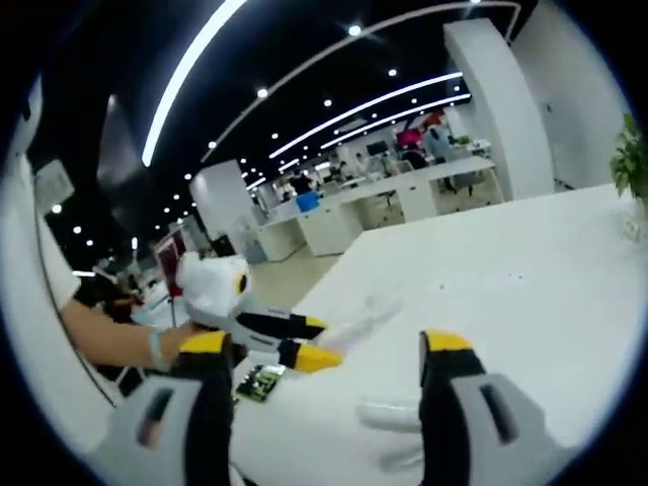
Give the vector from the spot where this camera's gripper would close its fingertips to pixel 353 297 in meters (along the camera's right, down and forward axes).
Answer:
(0.077, 0.122, 0.513)

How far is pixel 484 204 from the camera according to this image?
2416 mm

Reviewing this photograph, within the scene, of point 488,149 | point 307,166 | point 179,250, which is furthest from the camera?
point 307,166

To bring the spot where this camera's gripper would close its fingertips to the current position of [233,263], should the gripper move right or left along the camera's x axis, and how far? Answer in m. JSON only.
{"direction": "left", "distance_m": 0.112}

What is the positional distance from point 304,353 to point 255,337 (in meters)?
0.06

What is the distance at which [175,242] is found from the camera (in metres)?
0.57

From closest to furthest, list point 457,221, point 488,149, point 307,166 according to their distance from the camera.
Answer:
point 457,221, point 488,149, point 307,166

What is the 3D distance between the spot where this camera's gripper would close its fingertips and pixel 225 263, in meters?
0.14

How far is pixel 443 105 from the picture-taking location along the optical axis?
4.37 meters

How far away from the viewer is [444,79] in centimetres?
317.3

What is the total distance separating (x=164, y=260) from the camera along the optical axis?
0.64 metres

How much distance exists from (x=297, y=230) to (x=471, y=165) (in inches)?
126.01

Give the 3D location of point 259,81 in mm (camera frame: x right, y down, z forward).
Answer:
(-943, -2278, 2284)

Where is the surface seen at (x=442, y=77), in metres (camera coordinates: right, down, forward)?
(2.579, -3.589, 3.050)

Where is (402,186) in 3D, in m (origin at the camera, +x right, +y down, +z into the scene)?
(0.849, -0.594, 2.178)

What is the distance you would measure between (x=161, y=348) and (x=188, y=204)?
578.1cm

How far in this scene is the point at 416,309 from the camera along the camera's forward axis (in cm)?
46.6

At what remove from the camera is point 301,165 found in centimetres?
545.7

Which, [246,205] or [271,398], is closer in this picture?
[271,398]

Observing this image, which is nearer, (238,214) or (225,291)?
(225,291)

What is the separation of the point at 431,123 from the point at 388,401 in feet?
21.28

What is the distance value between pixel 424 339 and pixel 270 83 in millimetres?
3420

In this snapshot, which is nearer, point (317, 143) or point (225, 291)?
point (225, 291)

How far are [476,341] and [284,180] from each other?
5.36 meters

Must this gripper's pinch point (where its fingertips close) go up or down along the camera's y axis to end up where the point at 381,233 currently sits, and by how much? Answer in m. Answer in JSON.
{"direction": "up", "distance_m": 0.093}

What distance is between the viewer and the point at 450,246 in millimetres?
654

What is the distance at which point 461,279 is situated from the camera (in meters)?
0.47
